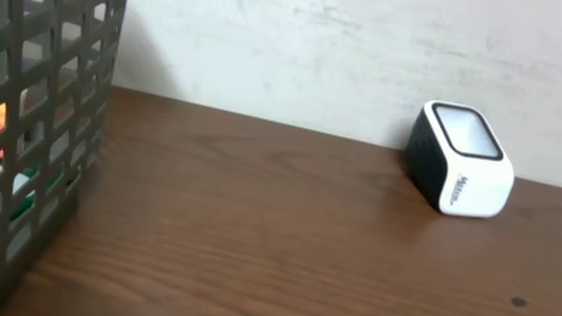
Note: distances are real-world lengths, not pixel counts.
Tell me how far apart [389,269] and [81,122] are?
275mm

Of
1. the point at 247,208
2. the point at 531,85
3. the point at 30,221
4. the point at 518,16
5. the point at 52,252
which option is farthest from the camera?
the point at 531,85

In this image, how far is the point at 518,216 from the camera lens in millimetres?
558

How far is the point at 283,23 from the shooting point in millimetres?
555

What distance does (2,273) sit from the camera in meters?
0.250

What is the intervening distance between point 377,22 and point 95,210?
37.8cm

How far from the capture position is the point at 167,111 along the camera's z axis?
568 millimetres

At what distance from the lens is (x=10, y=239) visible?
0.793 feet

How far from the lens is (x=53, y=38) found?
22.0cm

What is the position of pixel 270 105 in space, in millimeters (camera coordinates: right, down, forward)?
(-15, -66, 600)

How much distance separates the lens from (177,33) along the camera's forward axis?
55.6cm

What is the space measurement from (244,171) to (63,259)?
21.1 centimetres

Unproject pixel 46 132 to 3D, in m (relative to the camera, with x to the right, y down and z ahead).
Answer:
(-0.127, -0.014, 0.246)

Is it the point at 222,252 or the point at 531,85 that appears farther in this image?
the point at 531,85

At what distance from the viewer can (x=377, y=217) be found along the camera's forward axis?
1.556 feet

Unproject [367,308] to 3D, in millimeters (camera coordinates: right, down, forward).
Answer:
(67, 116, 356)

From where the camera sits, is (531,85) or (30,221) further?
(531,85)

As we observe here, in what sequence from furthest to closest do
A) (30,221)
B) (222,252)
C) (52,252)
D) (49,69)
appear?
(222,252)
(52,252)
(30,221)
(49,69)

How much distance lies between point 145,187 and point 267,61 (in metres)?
0.235

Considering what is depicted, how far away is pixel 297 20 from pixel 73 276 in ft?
1.243

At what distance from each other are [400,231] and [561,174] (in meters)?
0.342

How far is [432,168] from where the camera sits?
52.2 centimetres

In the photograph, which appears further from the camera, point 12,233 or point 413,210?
point 413,210
